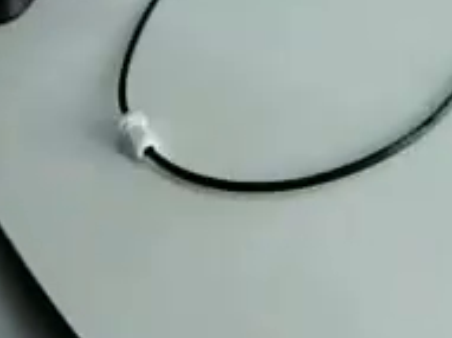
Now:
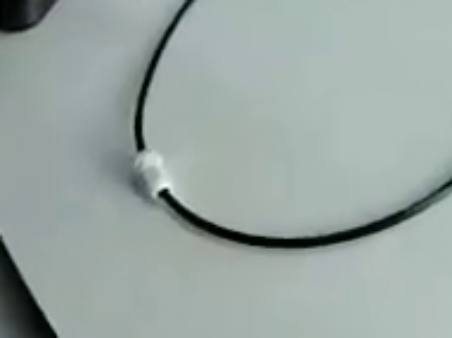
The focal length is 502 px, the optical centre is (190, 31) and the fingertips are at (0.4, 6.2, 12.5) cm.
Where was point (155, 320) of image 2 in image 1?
[143, 271]
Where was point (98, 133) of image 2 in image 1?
[83, 104]
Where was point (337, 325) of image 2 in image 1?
[322, 261]
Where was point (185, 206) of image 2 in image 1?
[170, 161]
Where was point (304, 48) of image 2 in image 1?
[278, 14]
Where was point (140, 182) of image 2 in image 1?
[126, 142]
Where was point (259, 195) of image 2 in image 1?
[240, 145]
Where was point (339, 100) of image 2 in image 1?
[314, 56]
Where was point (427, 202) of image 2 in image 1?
[406, 140]
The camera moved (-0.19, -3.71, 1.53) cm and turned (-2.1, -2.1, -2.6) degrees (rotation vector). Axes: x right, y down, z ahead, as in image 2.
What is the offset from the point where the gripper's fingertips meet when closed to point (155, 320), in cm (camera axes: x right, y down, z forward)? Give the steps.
Same point in image 1: (143, 271)
Lens distortion: too large to triangulate
Depth ≈ 24.0 cm
Right of the camera ≈ -1.9 cm
Down from the camera ≈ 15.7 cm
From the fingertips = (right, down, depth) - fingertips = (-1.9, 15.7, 24.0) - (0.4, 6.2, 12.5) = (-2.3, 9.5, 11.5) cm
Is that point where the fingertips would close? no
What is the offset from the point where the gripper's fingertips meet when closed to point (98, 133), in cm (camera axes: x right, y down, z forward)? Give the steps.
Same point in image 1: (83, 104)
Lens distortion: small
With the camera's turn undone = (83, 104) rotated by (2.1, 2.1, 2.6) degrees = (100, 80)
Shift in y = 80 - 133 = -53 px
Pixels from centre = 80 - 31 = 49 px
Depth = (focal length * move down - pixels from centre * move ahead) / shift = (502 * (-3.71) - 49 * 1.53) / (-53) = (-1862.42 - 74.97) / (-53) = -1937.39 / (-53) = 36.6 cm
Right of the camera ≈ -6.9 cm
Down from the camera ≈ 7.7 cm
From the fingertips = (right, down, depth) - fingertips = (-6.9, 7.7, 36.6) - (0.4, 6.2, 12.5) = (-7.3, 1.5, 24.1) cm
Is that point where the fingertips would close? no
